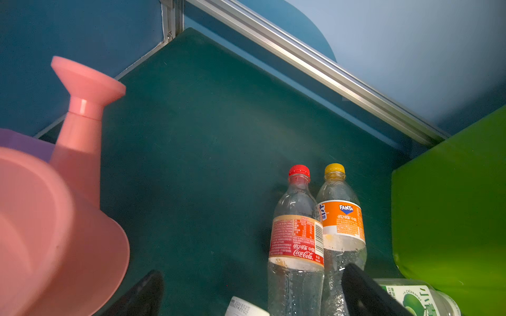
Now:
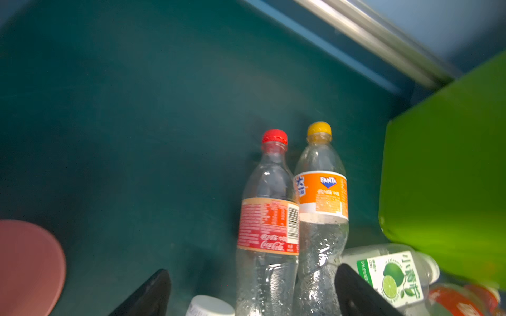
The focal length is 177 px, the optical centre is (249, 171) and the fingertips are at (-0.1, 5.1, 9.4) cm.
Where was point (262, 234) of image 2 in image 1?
[294, 244]
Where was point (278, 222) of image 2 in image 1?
[307, 235]
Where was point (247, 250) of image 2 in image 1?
[280, 259]
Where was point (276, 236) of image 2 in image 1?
[306, 246]
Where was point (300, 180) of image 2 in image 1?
[322, 207]
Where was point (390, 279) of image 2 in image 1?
[411, 310]
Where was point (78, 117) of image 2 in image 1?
[152, 144]
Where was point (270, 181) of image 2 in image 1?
[299, 203]
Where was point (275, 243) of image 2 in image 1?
[305, 252]
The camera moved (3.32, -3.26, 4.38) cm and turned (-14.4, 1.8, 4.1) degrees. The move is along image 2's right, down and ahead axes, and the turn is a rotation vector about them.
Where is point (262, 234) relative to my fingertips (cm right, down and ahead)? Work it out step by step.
Match in image 1: (294, 244)
Lens distortion: small
Without the rotation = (294, 244) rotated by (14.4, -1.8, -4.1) degrees = (289, 193)
Disparity in y = 193 - 234 = -41 px
Pixels from centre = 193 - 171 = 22 px
Depth = (focal length × move down - pixels from centre × move ahead) / disparity = (177 × (-3.26) - 22 × 4.38) / (-41) = (-577.02 - 96.36) / (-41) = -673.38 / (-41) = 16.4 cm
Right of the camera ≈ 1.1 cm
Down from the camera ≈ 5.4 cm
Offset = (right, down, depth) - fingertips = (1.1, 5.4, 16.4) - (-0.1, 5.1, 9.4) = (1.2, 0.3, 7.0) cm
If I closed now, would that point be between the fingertips? no
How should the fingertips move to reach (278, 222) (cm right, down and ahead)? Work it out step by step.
Match in image 1: (307, 235)
Lens distortion: small
Without the rotation = (307, 235) rotated by (14.4, -1.8, -4.1) degrees = (301, 184)
Disparity in y = 184 - 222 = -38 px
Pixels from centre = 184 - 171 = 13 px
Depth = (focal length × move down - pixels from centre × move ahead) / disparity = (177 × (-3.26) - 13 × 4.38) / (-38) = (-577.02 - 56.94) / (-38) = -633.96 / (-38) = 16.7 cm
Right of the camera ≈ 2.7 cm
Down from the camera ≈ 4.5 cm
Offset = (right, down, depth) - fingertips = (2.7, 4.5, 16.7) - (-0.1, 5.1, 9.4) = (2.8, -0.6, 7.3) cm
If I closed now, would that point be between the fingertips? no
